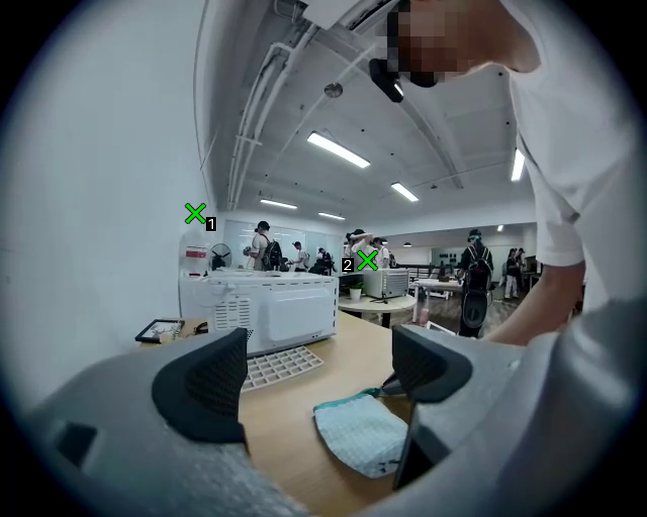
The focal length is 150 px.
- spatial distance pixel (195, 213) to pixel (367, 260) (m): 2.4
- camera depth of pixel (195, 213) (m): 1.6
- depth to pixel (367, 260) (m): 2.0
